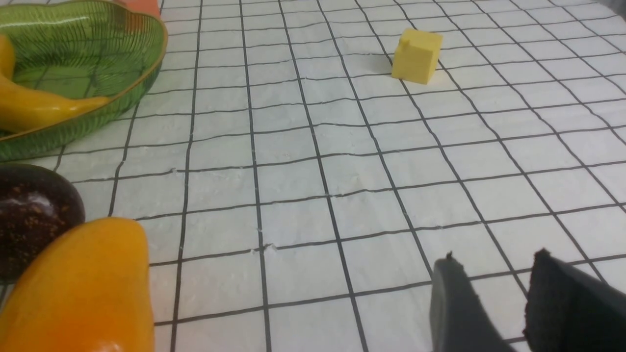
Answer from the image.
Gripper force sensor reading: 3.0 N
What's the distance from my viewpoint to the mango near (x=83, y=289) in m? Digits only. 0.195
Which one is more distant from the lens: point (x=226, y=147) or point (x=143, y=18)? point (x=143, y=18)
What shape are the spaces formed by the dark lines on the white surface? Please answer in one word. Quadrilateral
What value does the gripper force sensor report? 3.0 N
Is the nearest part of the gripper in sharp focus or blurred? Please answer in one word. Blurred
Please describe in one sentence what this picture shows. A white surface with a dark grid pattern holds a small yellow block, a green container with a yellow item inside, a yellow-orange fruit-like object and a dark rounded object, with dark gripper tips at the lower right.
